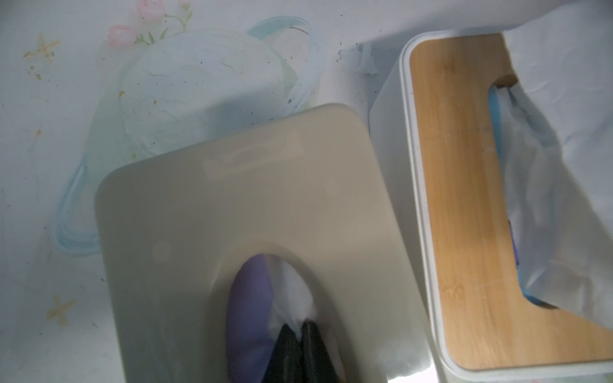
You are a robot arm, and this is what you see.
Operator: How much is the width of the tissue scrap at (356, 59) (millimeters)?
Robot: Approx. 27 mm.
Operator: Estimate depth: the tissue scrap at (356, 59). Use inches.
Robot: Approx. 7.4 in.
